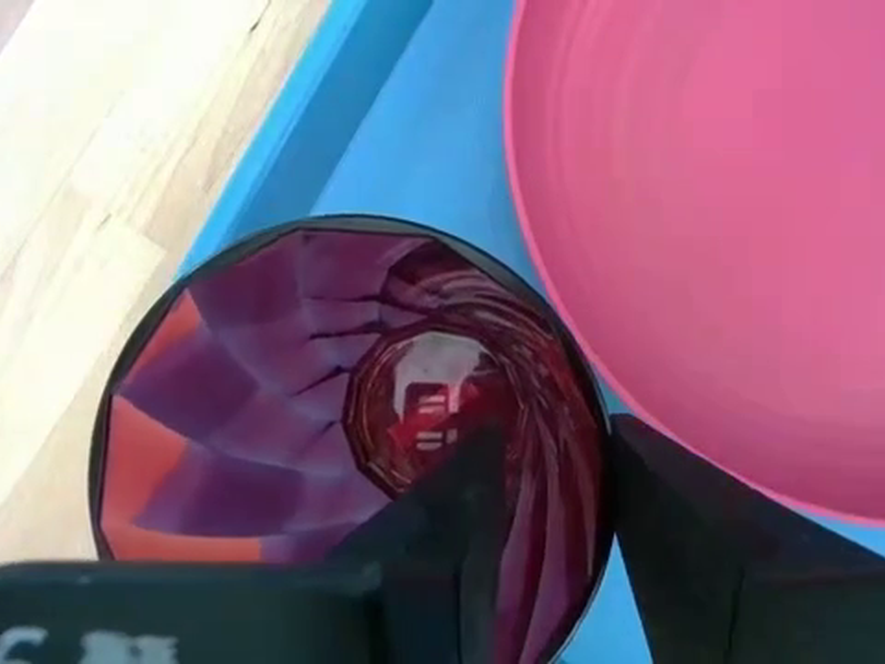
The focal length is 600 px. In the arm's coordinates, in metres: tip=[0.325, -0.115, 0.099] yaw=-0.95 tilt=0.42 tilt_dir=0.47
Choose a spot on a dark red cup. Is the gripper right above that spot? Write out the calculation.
Dark red cup: pixel (340, 425)
Going straight down, the gripper lands at: (547, 442)
Error right in the picture ≈ -0.038 m
Error up in the picture ≈ 0.004 m
Picture right, in the arm's axes = (cos(yaw), sin(yaw)) = (cos(-0.95), sin(-0.95)) = (0.582, -0.813)
Picture up, in the arm's axes = (-sin(yaw), cos(yaw)) = (0.813, 0.582)
Move = error right × picture right + error up × picture up = -0.038 × (0.582, -0.813) + 0.004 × (0.813, 0.582) = (-0.019, 0.033) m
Target = tip + move = (0.325, -0.115) + (-0.019, 0.033) = (0.306, -0.082) m
Length of the move = √((-0.019)² + 0.033²) = 0.038 m
Lined up (within 0.02 m)? 0.038 ≥ 0.02, so no
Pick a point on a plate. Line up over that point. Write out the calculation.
Plate: pixel (782, 240)
Going straight down, the gripper lands at: (547, 442)
Error right in the picture ≈ 0.100 m
Error up in the picture ≈ 0.061 m
Picture right, in the arm's axes = (cos(yaw), sin(yaw)) = (cos(-0.95), sin(-0.95)) = (0.582, -0.813)
Picture up, in the arm's axes = (-sin(yaw), cos(yaw)) = (0.813, 0.582)
Move = error right × picture right + error up × picture up = 0.100 × (0.582, -0.813) + 0.061 × (0.813, 0.582) = (0.108, -0.046) m
Target = tip + move = (0.325, -0.115) + (0.108, -0.046) = (0.433, -0.161) m
Length of the move = √(0.108² + (-0.046)²) = 0.117 m
Already lined up (within 0.02 m)? 0.117 ≥ 0.02, so no
